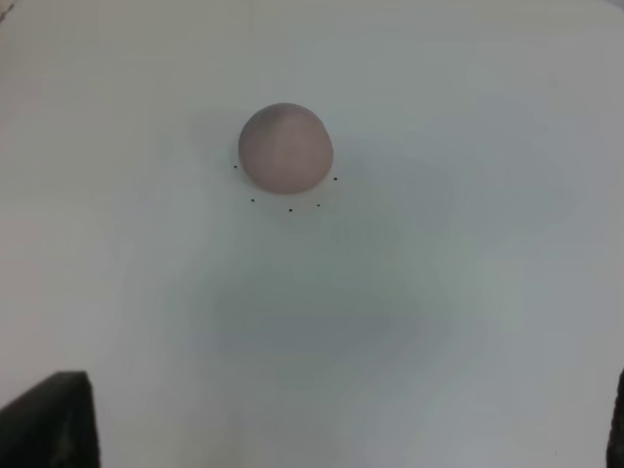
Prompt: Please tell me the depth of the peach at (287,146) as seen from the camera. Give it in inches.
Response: 17.2 inches

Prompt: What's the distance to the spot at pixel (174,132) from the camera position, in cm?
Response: 51.9 centimetres

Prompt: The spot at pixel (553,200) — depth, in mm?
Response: 484 millimetres

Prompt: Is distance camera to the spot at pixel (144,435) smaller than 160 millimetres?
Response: No

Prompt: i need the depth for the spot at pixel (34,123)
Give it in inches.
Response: 20.5 inches

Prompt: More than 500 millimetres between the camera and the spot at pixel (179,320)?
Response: No

